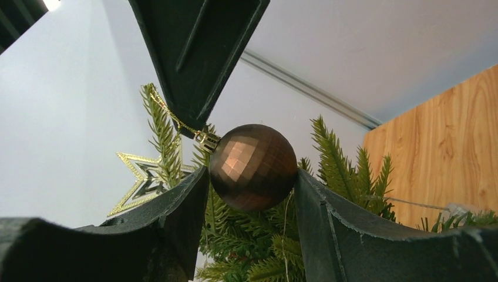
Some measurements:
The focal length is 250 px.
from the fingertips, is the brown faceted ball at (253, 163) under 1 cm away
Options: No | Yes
No
